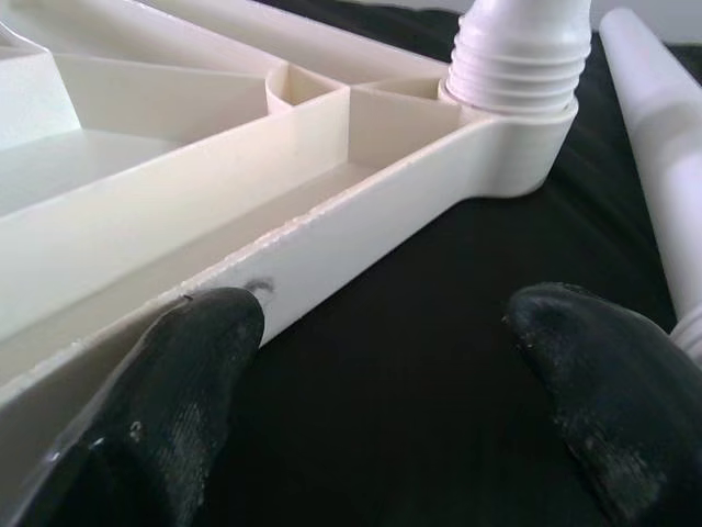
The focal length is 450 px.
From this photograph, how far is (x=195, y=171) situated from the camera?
14.1cm

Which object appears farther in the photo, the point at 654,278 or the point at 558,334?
the point at 654,278

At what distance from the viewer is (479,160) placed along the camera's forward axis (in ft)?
0.572

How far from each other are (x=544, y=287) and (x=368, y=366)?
0.054 metres

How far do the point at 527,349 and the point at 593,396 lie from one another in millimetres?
21

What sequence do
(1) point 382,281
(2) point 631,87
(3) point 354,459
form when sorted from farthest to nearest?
(2) point 631,87
(1) point 382,281
(3) point 354,459

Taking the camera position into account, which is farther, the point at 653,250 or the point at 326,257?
the point at 653,250

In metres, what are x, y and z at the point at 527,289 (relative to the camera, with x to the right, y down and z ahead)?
(0.036, 0.005, 0.093)

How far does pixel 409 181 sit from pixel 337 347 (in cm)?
5.4

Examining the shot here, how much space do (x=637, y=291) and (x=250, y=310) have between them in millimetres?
131

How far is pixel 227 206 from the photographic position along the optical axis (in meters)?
0.161

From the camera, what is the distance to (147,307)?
80mm

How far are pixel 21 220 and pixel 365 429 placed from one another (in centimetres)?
9.8

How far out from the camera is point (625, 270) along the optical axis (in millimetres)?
159

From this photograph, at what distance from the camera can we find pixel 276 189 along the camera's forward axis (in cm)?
17.7

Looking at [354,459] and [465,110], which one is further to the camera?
[465,110]

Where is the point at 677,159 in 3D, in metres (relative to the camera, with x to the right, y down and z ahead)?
(0.122, -0.040, 0.168)

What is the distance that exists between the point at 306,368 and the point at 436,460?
0.133 ft

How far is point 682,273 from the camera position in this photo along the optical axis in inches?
5.23

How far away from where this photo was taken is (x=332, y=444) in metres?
0.107

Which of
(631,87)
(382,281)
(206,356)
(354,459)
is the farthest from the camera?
(631,87)

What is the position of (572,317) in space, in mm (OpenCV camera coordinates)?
(38, 9, 78)

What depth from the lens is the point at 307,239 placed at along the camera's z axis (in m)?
0.111
